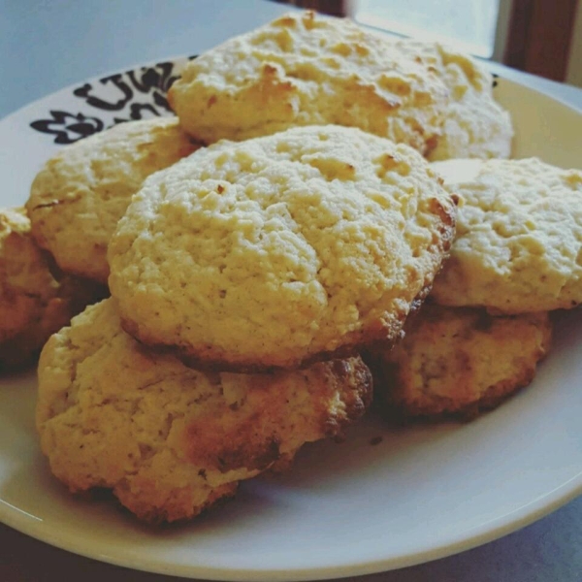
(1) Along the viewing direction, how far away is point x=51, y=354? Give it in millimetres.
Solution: Approx. 242 millimetres.
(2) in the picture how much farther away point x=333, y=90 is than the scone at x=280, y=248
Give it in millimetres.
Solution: Approx. 61 millimetres.
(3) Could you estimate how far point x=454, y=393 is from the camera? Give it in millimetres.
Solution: Approx. 248 millimetres.
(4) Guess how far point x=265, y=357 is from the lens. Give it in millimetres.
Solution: Approx. 219 millimetres.
